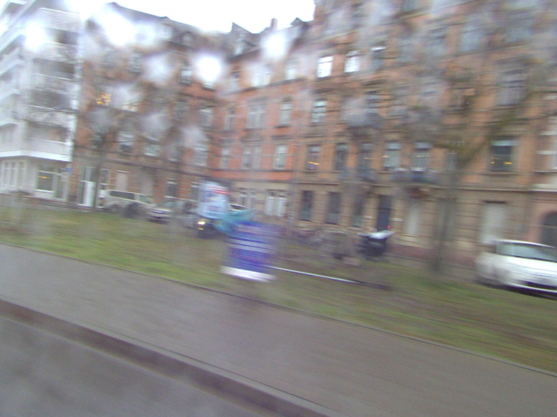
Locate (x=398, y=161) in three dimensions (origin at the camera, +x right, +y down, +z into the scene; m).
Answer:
(7.83, -2.97, 27.80)

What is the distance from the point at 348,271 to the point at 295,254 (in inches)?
113

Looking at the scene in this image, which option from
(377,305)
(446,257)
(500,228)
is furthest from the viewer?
(500,228)

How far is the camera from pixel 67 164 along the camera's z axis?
35.9 meters

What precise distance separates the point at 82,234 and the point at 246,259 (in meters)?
8.71

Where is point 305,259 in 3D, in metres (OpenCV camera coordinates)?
(0.84, 1.56, 12.96)

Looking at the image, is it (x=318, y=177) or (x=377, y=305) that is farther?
(x=318, y=177)

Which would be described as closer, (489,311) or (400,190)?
(489,311)

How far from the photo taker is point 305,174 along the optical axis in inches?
1280

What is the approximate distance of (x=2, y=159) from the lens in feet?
141

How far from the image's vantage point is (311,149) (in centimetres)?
3269

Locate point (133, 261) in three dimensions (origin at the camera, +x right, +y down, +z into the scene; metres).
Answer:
(-3.20, 1.13, 8.60)

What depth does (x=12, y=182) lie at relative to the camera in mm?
38938

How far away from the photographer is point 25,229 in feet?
36.2

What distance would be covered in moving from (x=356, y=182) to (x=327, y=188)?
3.25 m

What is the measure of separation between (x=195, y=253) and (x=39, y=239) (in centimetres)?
419

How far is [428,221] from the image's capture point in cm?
2607

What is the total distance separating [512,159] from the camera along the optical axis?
2657cm

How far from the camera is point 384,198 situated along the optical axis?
28.4m

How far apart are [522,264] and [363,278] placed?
178 inches

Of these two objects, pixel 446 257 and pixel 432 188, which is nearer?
pixel 446 257

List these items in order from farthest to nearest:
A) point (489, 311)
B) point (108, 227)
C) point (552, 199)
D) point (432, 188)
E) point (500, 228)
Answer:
point (432, 188), point (500, 228), point (552, 199), point (108, 227), point (489, 311)

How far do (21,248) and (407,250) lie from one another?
22891 mm
